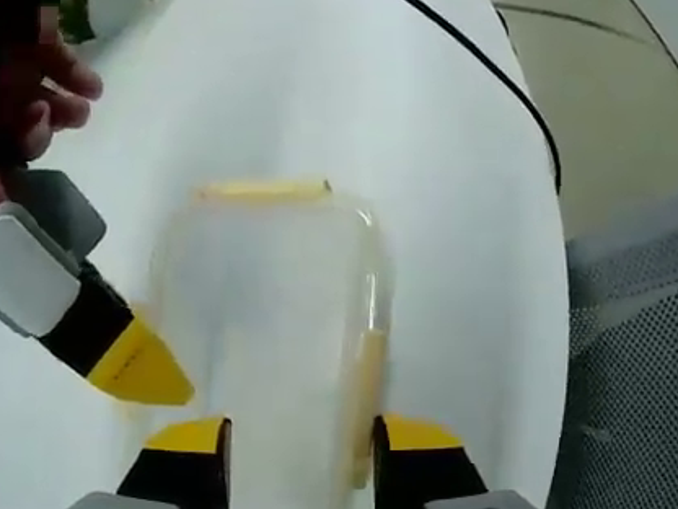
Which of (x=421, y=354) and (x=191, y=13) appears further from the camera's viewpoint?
(x=191, y=13)

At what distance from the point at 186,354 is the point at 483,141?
0.832 ft

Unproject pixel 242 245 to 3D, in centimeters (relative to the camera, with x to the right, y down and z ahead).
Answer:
(-6.6, -0.6, 22.8)

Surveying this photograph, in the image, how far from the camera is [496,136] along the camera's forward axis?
0.723 feet

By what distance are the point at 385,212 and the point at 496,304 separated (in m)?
0.089

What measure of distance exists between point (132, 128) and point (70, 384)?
26.1 centimetres

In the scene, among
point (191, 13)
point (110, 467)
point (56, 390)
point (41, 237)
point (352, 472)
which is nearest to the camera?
point (41, 237)

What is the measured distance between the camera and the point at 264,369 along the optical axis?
0.654 feet

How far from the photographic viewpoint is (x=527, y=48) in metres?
1.114

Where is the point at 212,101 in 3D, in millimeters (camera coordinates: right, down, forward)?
(-114, -141, 280)

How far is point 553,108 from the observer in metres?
1.018

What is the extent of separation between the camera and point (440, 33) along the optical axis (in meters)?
0.260

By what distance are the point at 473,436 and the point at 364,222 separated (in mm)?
147

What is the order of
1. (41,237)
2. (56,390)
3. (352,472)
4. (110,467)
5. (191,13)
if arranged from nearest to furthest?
(41,237), (352,472), (110,467), (56,390), (191,13)

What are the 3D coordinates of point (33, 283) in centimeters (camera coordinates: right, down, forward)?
(-7.3, 0.7, 5.8)

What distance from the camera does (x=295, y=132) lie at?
9.83 inches

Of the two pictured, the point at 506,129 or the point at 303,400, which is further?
the point at 506,129

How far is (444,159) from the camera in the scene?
0.727 feet

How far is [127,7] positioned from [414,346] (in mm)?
611

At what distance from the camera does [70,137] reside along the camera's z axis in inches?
12.90

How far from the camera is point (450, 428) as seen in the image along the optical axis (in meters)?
0.171

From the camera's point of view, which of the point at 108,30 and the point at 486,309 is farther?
the point at 108,30

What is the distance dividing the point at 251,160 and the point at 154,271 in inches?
4.46
